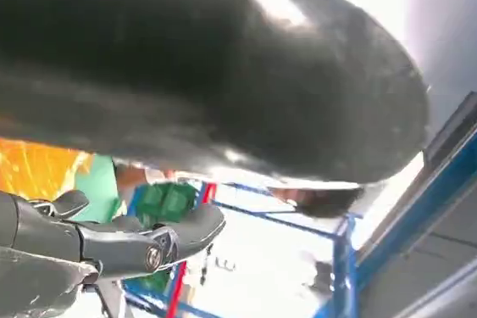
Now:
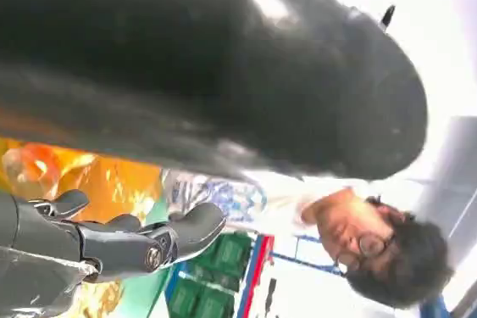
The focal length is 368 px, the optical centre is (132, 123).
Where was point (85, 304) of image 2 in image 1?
hidden
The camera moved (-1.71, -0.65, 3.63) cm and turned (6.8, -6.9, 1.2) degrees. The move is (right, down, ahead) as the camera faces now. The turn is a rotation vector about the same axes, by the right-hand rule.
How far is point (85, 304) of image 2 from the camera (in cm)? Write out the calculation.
Same point in image 1: hidden, so can't triangulate
Estimated depth ≈ 57.9 cm
